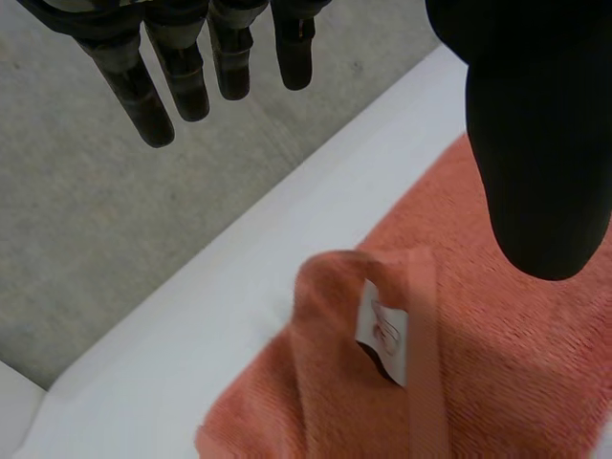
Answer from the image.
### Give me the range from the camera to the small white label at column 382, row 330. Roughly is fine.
about 23 cm

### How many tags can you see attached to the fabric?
Just one

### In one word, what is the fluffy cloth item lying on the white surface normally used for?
Drying

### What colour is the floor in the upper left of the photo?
The floor is grey.

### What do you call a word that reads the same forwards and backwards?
A palindrome

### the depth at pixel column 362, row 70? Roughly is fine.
about 72 cm

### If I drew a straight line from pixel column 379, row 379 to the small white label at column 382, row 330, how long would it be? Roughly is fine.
about 3 cm

